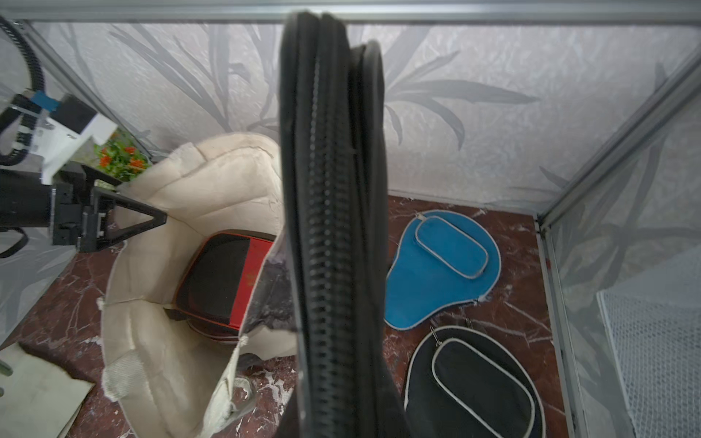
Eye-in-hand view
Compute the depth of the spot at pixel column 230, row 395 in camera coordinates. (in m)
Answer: I'd estimate 0.254 meters.
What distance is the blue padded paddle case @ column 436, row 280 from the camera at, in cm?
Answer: Roughly 48.6 centimeters from the viewpoint.
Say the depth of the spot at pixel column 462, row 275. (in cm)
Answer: About 48.2 centimeters.
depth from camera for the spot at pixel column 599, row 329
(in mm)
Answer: Approximately 426 millimeters.
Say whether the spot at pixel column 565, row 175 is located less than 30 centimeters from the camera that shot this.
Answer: no
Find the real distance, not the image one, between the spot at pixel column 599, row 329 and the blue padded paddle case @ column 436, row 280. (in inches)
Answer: Close to 10.8 inches.
